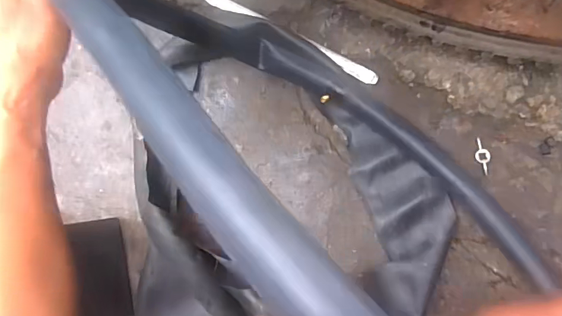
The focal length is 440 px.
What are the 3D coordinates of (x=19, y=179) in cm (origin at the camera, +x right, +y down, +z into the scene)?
(-16.5, 1.4, 29.5)

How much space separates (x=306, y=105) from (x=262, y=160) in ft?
0.321

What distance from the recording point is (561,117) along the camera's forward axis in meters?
0.528

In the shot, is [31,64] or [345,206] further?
[345,206]

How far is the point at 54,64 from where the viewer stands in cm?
31.7

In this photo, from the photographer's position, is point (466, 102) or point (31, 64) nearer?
point (31, 64)

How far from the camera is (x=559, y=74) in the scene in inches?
20.50

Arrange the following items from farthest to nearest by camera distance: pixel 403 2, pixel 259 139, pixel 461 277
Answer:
1. pixel 259 139
2. pixel 461 277
3. pixel 403 2

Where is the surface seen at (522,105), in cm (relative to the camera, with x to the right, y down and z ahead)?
(31.4, -6.8, 53.8)

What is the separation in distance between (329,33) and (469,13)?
0.198 m

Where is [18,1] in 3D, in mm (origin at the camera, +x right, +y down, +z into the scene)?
(-165, -100, 292)

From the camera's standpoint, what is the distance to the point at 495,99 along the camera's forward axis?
1.778 ft

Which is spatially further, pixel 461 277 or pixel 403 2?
pixel 461 277

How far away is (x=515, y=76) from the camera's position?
533mm

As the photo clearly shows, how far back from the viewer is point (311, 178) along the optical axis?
0.585m

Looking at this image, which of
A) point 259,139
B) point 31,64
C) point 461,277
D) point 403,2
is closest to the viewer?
point 31,64

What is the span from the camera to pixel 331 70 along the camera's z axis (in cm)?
58.7

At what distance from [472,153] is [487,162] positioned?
0.072 feet

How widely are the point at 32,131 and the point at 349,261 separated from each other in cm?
38.7

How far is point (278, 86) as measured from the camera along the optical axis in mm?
607

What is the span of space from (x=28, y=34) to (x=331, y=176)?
38.2 cm

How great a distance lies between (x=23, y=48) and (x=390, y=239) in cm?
43.5

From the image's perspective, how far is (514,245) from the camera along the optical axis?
1.501 ft
